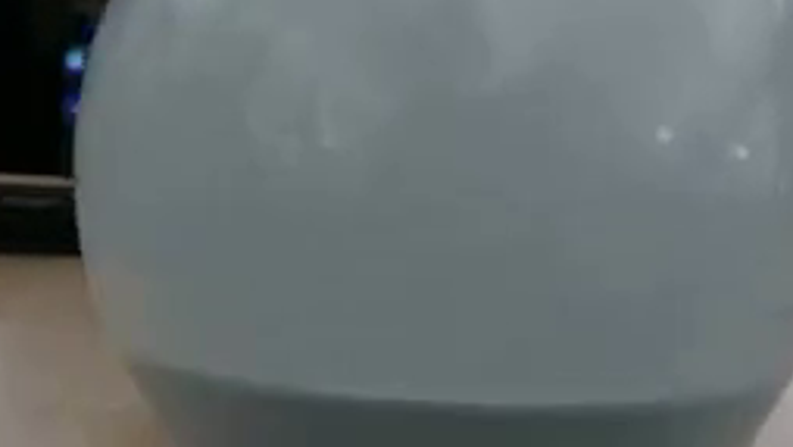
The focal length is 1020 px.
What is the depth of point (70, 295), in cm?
46.6
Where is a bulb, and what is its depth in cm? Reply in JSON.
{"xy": [469, 135], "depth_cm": 5.6}
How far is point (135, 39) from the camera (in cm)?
6.4
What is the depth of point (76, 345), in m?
0.41
